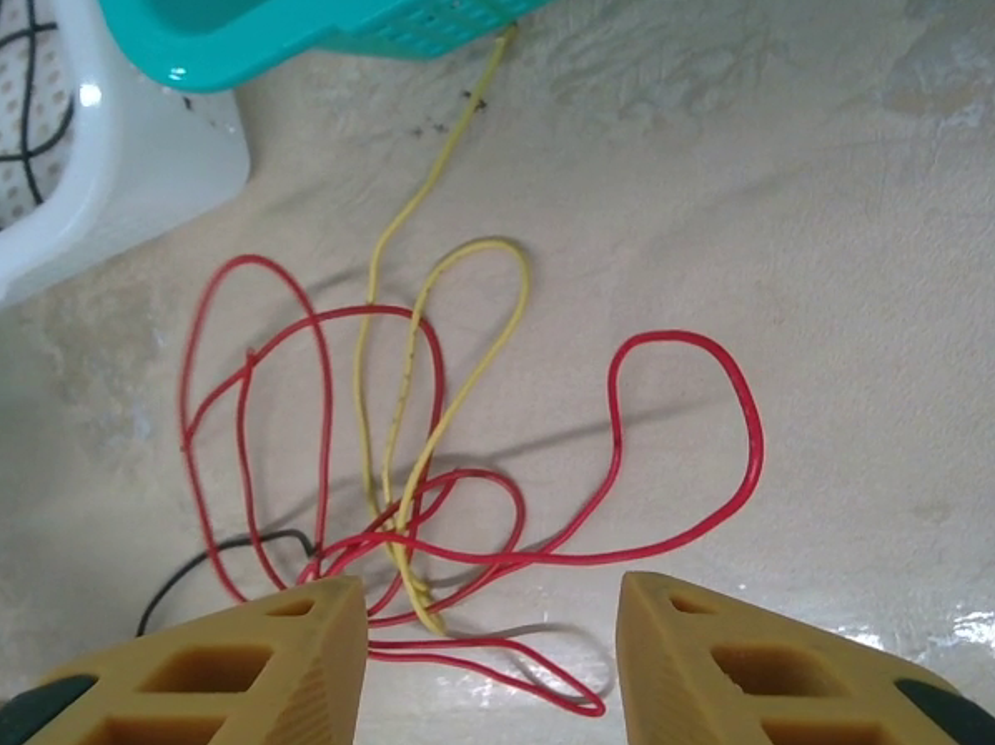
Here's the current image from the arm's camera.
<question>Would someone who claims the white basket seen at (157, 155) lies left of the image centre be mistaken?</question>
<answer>no</answer>
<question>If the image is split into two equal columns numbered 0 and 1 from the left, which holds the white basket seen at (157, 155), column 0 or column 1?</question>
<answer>column 0</answer>
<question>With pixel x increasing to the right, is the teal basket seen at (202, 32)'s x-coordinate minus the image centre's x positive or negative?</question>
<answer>negative</answer>
